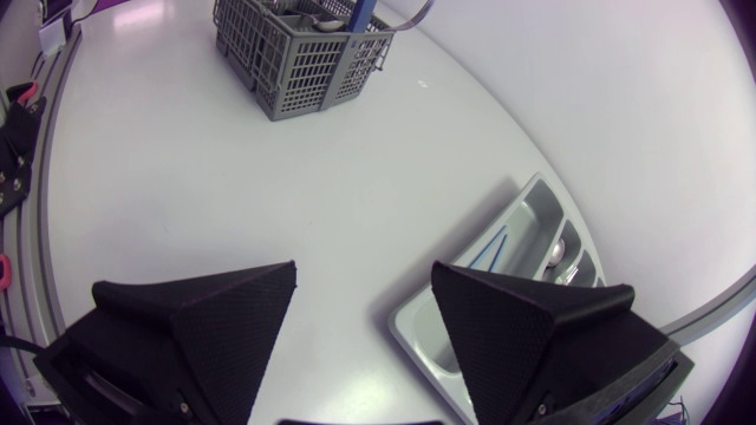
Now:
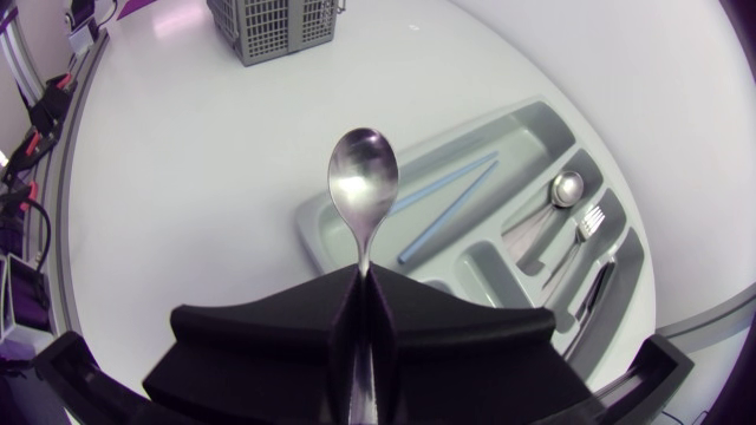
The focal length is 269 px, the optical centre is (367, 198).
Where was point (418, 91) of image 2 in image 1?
[443, 166]
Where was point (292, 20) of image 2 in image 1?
[335, 77]
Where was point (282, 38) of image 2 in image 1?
[319, 94]
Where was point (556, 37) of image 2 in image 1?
[541, 99]
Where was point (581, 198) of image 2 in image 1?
[563, 259]
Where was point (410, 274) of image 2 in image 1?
hidden
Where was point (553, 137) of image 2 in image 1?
[544, 208]
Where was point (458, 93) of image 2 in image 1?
[471, 167]
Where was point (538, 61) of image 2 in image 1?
[519, 119]
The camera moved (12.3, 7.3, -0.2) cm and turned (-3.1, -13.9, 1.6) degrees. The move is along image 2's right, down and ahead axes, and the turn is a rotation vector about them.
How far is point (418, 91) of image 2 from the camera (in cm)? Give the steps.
In image 1: (443, 166)
Lens distortion: too large to triangulate
Depth by eye ≈ 32.9 cm
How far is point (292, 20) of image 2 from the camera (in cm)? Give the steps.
In image 1: (335, 77)
Lens distortion: too large to triangulate
Depth by eye ≈ 27.5 cm
